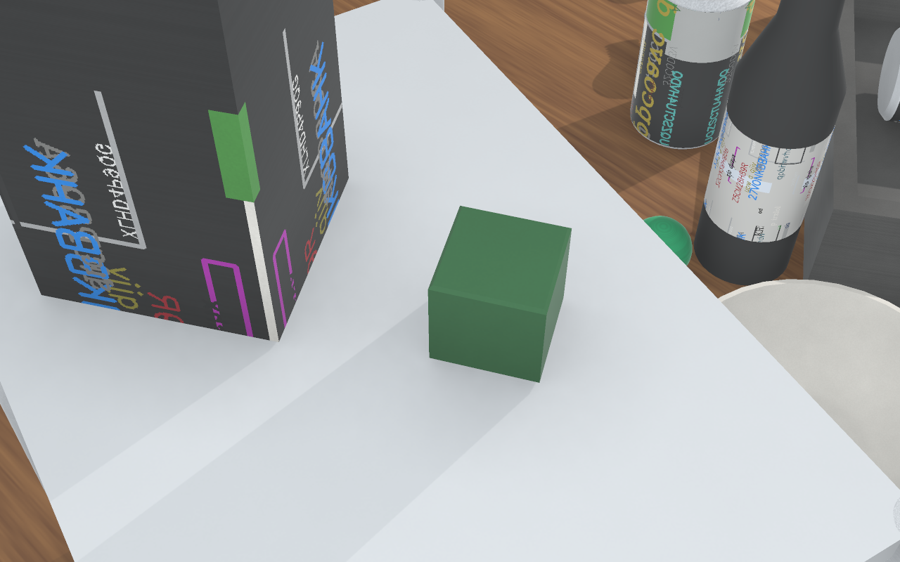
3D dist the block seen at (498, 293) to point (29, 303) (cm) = 14.5
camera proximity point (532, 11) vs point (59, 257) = point (59, 257)
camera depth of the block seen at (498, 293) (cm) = 31.2
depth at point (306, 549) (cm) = 29.9
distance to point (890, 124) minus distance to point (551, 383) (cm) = 48.0
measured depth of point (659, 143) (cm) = 79.7
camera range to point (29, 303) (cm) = 35.2
